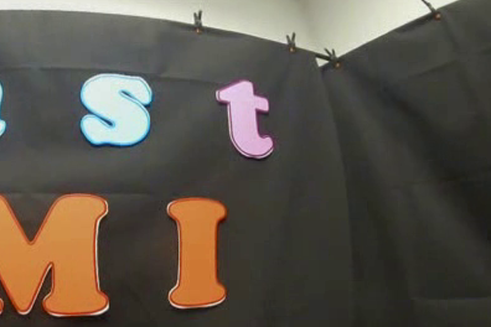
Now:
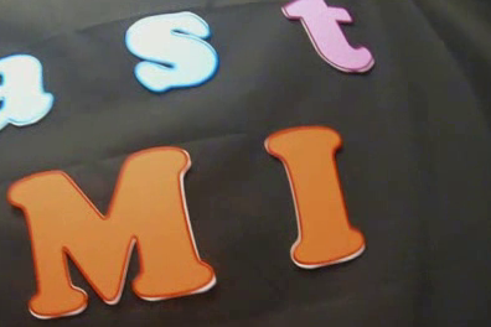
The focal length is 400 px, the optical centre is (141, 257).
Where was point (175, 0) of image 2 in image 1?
[132, 62]
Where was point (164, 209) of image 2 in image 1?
[79, 245]
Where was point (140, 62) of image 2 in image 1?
[87, 114]
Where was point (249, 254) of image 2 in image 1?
[137, 291]
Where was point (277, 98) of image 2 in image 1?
[186, 169]
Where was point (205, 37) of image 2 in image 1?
[146, 104]
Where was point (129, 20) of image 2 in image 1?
[89, 72]
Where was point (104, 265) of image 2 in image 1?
[22, 282]
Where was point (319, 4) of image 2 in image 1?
[248, 92]
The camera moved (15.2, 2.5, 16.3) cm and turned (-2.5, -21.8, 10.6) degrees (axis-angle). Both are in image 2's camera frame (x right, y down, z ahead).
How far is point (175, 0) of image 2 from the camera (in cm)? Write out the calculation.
In image 1: (132, 62)
Lens distortion: too large to triangulate
Depth ≈ 81.6 cm
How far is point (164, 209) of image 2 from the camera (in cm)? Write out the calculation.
In image 1: (79, 245)
Lens distortion: too large to triangulate
Depth ≈ 76.7 cm
